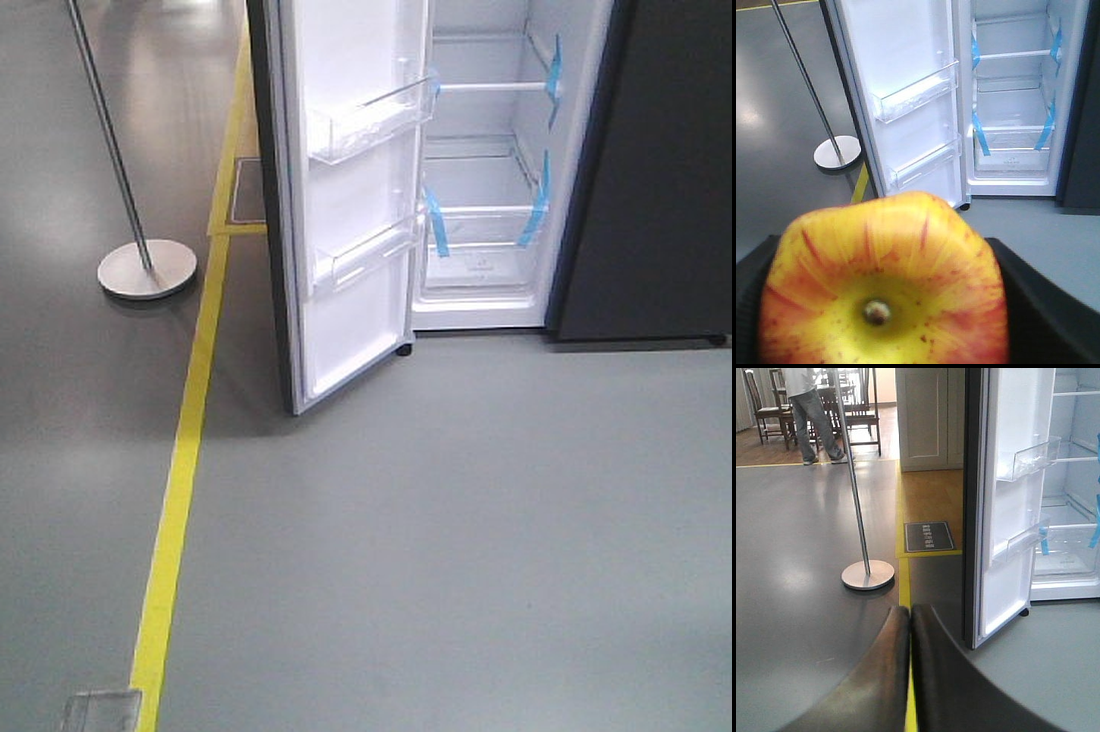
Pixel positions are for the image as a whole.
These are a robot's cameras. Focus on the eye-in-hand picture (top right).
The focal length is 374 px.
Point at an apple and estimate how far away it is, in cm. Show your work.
Position in the image: (881, 288)
Edge pixels: (767, 277), (1000, 277)
Size in pixels = 1000 − 767 = 233 px
Physical size ≈ 5.8 cm
Depth = focal length × physical size ÷ size in pixels = 374 × 5.8 ÷ 233 = 9.3 cm
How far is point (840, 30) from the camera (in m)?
0.918
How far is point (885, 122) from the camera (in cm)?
105.0
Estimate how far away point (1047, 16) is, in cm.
150.1
